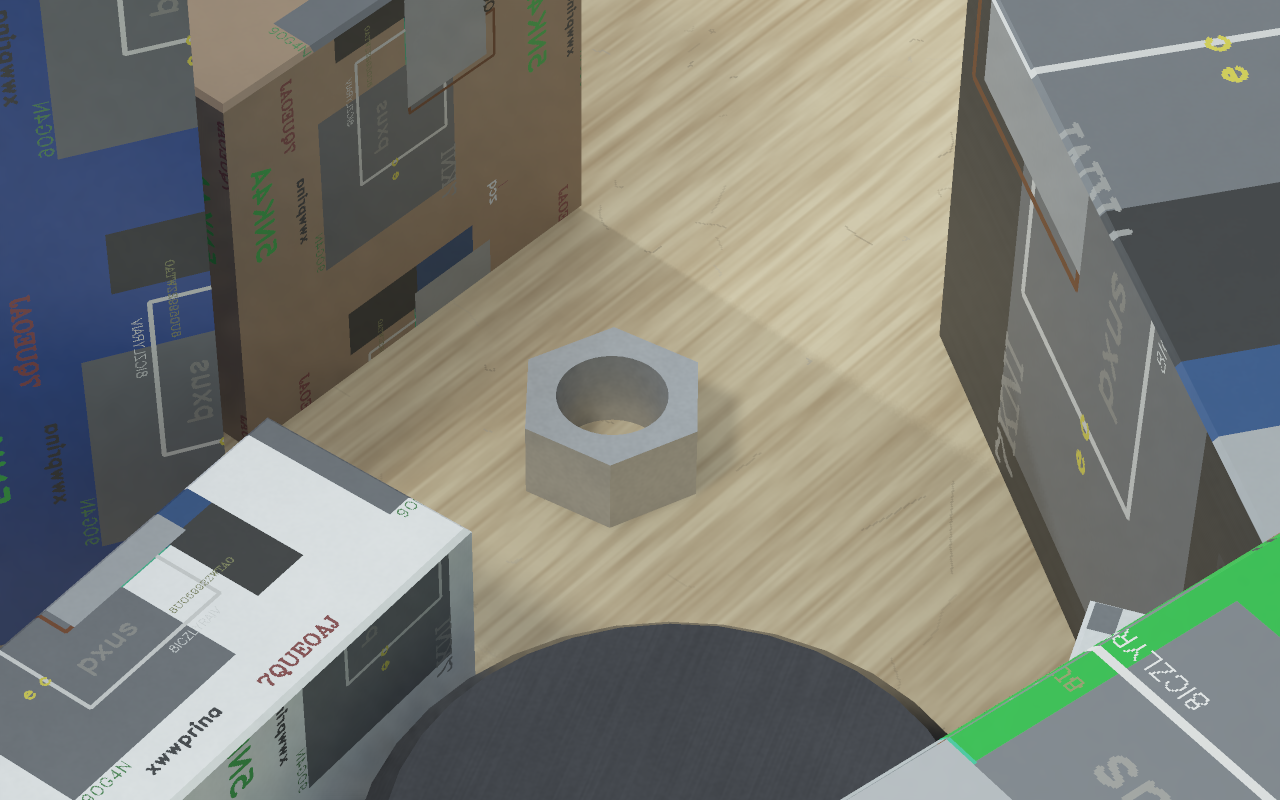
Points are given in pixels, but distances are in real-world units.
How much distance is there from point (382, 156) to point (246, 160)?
0.105 ft

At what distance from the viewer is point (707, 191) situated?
2.242ft

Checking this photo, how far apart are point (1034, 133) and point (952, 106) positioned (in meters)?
0.110

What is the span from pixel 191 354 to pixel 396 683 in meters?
0.055

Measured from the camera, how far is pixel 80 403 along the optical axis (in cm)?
58.3

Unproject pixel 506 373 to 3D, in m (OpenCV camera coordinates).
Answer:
(-0.021, -0.004, 0.653)

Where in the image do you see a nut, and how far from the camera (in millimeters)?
(611, 392), 642 millimeters

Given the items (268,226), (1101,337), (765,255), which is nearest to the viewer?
(1101,337)

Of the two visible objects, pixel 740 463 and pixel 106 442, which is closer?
pixel 106 442

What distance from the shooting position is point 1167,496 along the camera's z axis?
55.8 cm

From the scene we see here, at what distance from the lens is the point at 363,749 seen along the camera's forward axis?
57.1 cm

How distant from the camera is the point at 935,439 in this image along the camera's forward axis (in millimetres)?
643

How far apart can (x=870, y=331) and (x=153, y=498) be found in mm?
124

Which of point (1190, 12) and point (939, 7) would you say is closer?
point (1190, 12)

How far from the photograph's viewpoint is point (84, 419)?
586 millimetres

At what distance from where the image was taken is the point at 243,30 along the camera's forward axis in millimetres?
604

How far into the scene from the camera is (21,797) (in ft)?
1.751

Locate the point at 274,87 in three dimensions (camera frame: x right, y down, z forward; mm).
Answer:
(-52, -44, 598)
